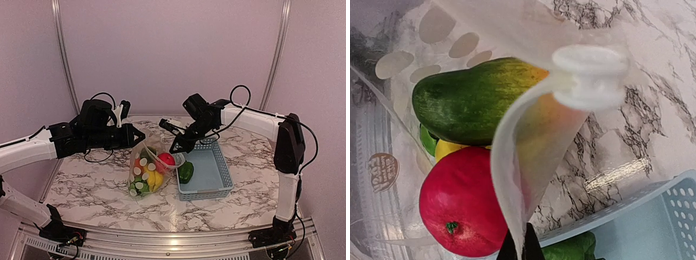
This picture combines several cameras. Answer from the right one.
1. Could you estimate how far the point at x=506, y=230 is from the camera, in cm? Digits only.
10.1
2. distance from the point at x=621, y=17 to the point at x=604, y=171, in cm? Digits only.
24.4
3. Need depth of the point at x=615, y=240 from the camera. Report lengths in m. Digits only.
0.204
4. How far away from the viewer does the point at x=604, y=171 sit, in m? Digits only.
0.231
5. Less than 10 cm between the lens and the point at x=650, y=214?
No.
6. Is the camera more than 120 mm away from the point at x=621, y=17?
Yes.
